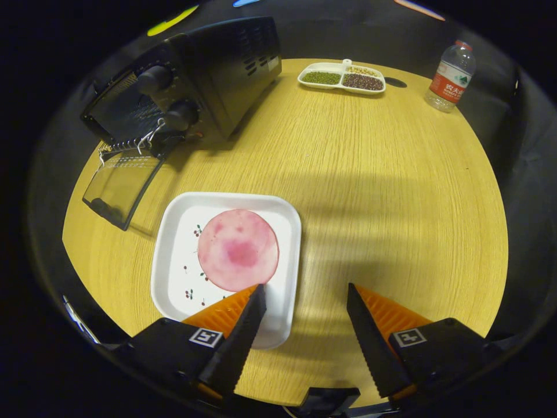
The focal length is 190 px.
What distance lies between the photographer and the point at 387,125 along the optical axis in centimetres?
19.4

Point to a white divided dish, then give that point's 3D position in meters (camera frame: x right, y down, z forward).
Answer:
(342, 77), at (0.100, -0.279, 0.242)

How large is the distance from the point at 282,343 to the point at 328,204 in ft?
0.464

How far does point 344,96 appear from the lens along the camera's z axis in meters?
0.239

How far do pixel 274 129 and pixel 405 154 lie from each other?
0.164 metres

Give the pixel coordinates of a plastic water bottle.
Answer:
(451,76)

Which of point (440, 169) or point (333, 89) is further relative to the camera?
point (333, 89)

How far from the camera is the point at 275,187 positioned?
0.175 meters

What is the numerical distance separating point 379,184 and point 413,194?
0.036 m

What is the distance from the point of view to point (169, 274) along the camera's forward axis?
0.153 m

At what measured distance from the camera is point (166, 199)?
0.669 ft

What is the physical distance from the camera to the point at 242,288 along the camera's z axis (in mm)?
136

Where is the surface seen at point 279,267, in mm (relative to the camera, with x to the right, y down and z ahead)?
(0, 53, 140)

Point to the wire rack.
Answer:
(129, 144)

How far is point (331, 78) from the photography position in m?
0.249

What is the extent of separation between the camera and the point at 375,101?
0.224 metres

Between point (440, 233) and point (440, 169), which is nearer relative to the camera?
point (440, 233)

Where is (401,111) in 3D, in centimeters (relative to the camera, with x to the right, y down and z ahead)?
(18.3, -18.1, 20.5)

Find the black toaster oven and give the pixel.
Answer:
(207, 75)

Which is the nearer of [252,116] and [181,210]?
[181,210]

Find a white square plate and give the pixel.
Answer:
[178, 244]
